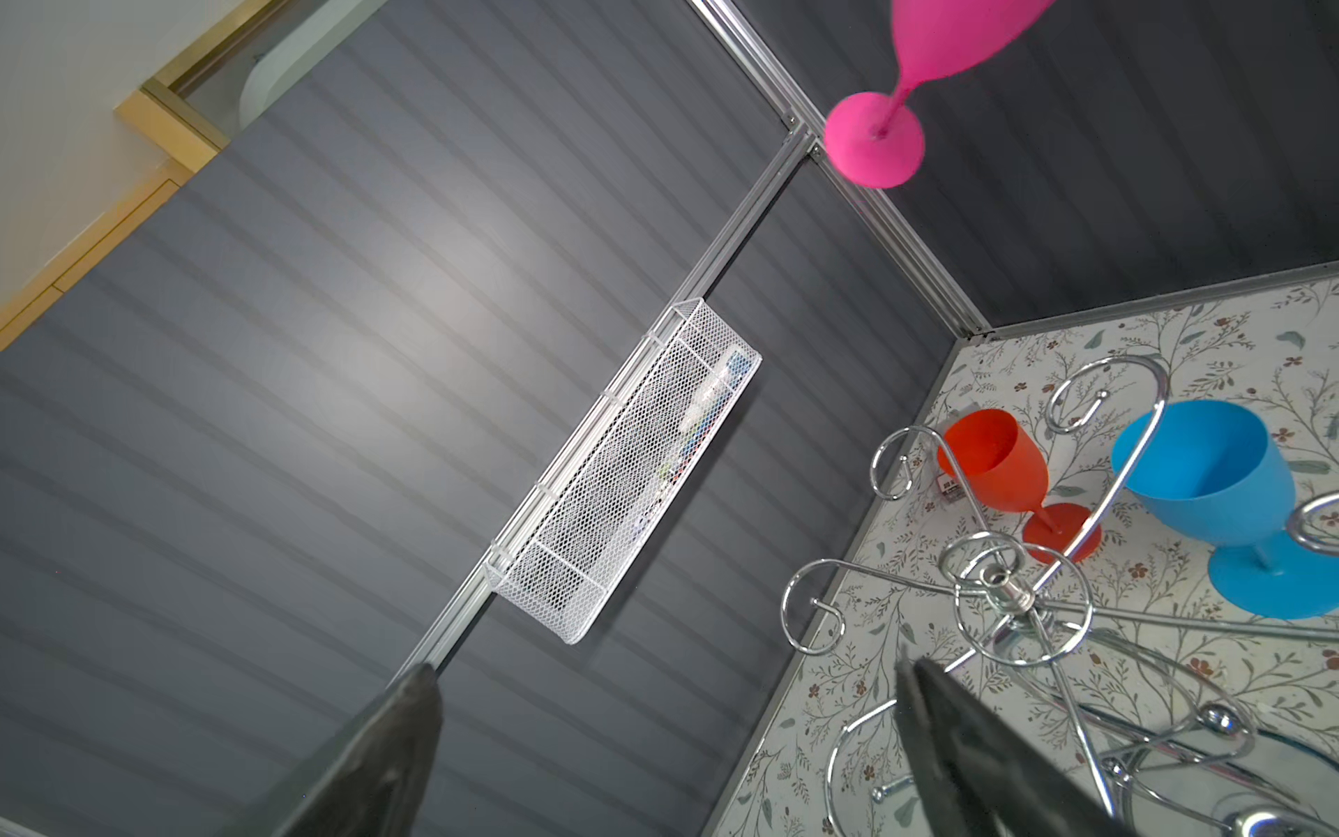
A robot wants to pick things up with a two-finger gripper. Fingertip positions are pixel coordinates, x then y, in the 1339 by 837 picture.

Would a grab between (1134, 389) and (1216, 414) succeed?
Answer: Yes

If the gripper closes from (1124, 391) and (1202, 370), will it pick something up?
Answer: Yes

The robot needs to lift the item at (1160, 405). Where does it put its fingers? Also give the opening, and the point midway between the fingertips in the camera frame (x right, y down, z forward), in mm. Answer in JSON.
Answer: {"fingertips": [[1143, 398], [1200, 384]], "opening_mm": 29, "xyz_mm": [360, -19, 337]}

